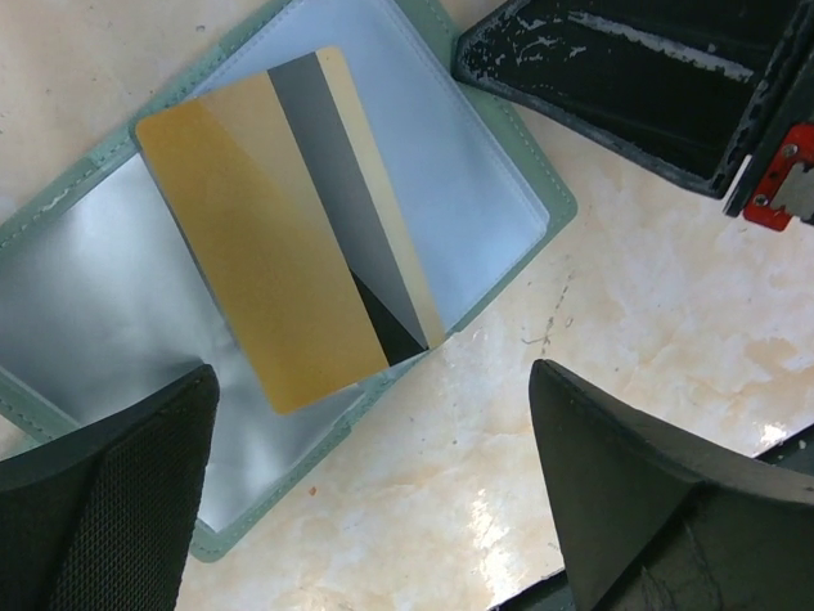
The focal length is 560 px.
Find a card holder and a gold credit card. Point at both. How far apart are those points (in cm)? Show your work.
Card holder: at (70, 315), depth ~ 14.3 cm
Gold credit card: at (264, 160), depth ~ 14.1 cm
Gap in the image plane ~ 6.4 cm
Depth gap = 14.3 - 14.1 = 0.2 cm
Distance = sqrt(gap in the image plane**2 + depth gap**2) = sqrt(6.4**2 + 0.2**2) = 6.4 cm
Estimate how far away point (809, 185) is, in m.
0.096
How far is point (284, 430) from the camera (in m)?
0.166
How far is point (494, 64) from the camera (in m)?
0.147
